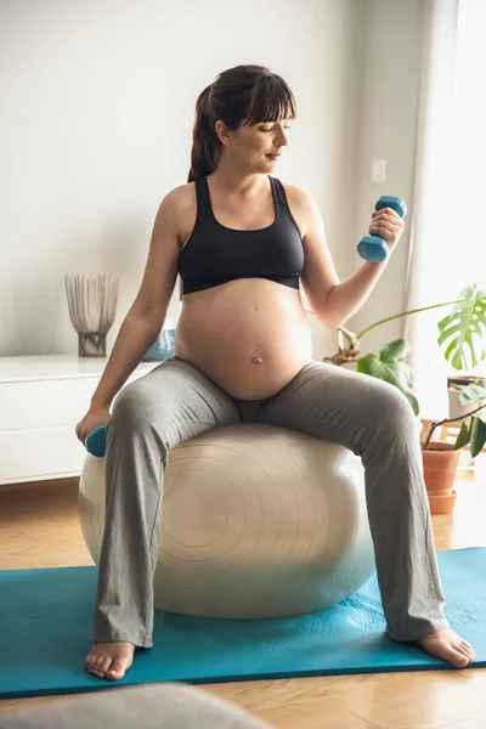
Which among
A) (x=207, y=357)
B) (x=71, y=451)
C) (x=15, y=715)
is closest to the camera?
(x=15, y=715)

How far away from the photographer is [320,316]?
2.29 meters

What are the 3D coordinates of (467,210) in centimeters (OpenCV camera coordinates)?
(80, -55, 364)

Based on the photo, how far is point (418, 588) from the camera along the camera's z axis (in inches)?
75.9

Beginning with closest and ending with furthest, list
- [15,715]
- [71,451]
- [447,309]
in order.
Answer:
1. [15,715]
2. [71,451]
3. [447,309]

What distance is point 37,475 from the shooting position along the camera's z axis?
2.88m

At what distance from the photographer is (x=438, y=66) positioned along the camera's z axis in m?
3.59

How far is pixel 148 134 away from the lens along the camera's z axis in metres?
3.48

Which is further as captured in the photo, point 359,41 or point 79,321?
point 359,41

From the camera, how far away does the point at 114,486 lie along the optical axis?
1.86 m

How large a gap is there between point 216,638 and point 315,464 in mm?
384

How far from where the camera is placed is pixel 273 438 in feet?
6.74

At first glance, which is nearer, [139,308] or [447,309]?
[139,308]

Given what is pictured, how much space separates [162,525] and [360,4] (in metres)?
2.63

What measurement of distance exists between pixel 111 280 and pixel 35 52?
745 millimetres

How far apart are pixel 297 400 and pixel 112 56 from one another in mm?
1765

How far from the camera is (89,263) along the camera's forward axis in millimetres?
3393

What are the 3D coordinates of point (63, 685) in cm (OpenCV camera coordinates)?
(-30, 54, 173)

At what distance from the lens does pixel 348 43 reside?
392cm

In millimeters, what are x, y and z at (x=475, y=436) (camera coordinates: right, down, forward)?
(643, 200, 2836)

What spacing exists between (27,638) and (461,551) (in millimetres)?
1166

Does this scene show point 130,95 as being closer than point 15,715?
No

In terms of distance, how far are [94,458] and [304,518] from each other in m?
0.48
